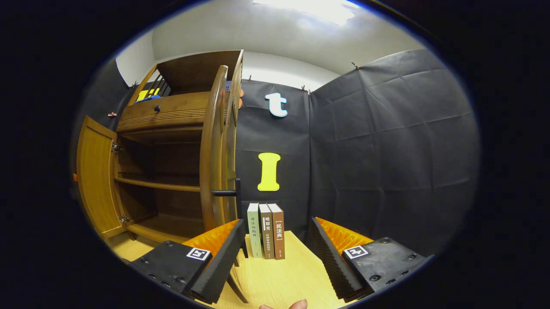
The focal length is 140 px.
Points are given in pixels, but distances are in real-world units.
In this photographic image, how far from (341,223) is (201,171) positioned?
0.944 m

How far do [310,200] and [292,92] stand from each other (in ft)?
3.795

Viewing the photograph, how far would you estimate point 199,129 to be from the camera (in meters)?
0.389

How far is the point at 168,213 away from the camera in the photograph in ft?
1.784

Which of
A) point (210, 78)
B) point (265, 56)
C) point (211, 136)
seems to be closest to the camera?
point (211, 136)

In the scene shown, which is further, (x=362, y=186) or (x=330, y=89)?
(x=330, y=89)

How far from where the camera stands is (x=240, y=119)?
3.372 ft

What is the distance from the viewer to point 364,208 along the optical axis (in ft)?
2.119

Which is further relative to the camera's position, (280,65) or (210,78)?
(280,65)

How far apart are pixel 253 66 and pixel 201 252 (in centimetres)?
211.1

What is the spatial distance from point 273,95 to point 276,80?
345mm

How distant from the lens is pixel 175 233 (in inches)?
16.43

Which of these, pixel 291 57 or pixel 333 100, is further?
pixel 291 57

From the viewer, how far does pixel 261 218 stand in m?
0.456

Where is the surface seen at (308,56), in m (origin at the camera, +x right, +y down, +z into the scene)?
(0.583, -2.046, 1.791)

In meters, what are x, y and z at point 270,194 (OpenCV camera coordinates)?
(-0.039, 0.314, 1.008)

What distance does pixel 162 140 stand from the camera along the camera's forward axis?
48.6cm

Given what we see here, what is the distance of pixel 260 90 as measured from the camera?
1.146m

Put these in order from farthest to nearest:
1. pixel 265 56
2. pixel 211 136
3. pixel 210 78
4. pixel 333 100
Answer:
pixel 265 56, pixel 333 100, pixel 210 78, pixel 211 136

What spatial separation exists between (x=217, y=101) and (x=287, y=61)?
2.362 m

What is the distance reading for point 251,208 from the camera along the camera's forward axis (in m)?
0.531

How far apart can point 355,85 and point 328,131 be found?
1.590 ft

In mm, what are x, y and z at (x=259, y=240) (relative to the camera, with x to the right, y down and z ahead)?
(-69, 382, 467)
